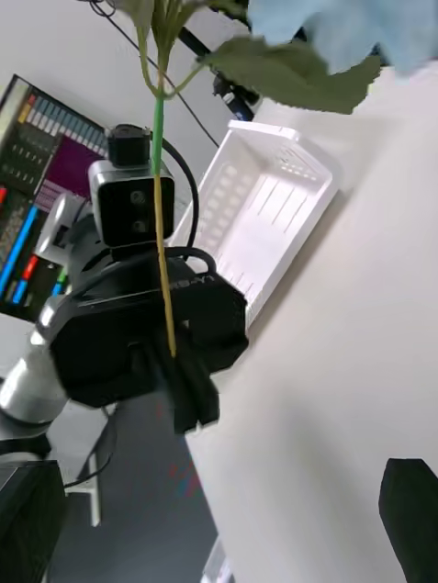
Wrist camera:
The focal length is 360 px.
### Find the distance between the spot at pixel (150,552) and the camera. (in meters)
Estimated at 1.981 meters.

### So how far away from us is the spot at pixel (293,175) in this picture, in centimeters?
That's 66.3 centimeters.

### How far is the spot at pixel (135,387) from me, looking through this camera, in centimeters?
That's 20.6 centimeters.

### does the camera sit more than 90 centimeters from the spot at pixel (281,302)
No.

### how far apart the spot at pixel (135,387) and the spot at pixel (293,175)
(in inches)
Best guess: 22.1 inches.

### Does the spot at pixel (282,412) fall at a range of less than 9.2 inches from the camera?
No.

